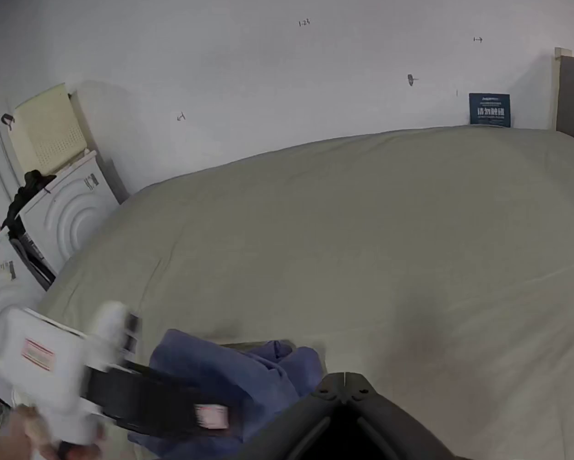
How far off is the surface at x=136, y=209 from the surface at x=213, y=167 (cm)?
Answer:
About 40.1 centimetres.
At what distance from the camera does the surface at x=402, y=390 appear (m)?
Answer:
About 0.196 metres.
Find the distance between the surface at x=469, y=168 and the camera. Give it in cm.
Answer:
About 47.2 centimetres.
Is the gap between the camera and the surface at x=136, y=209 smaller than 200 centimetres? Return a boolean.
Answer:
True
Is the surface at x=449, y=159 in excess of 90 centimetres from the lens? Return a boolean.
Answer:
False
